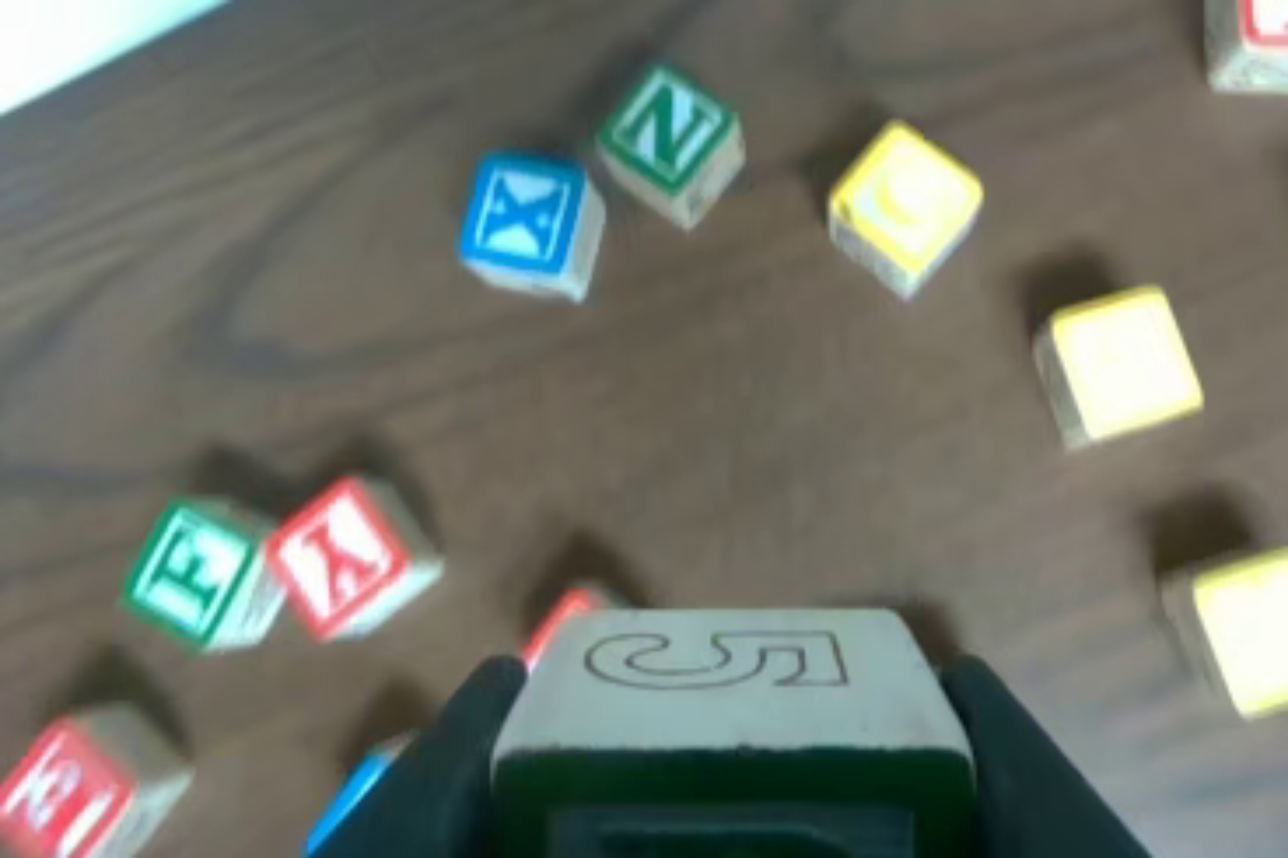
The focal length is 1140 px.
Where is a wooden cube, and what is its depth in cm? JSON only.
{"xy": [96, 782], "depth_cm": 28.8}
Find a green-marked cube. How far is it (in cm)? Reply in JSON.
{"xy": [673, 145], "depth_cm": 30.7}
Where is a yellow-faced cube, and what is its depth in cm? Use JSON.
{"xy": [904, 197], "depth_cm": 29.6}
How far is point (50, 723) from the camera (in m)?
0.323
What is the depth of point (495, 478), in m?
0.324
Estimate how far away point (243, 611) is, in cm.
30.2
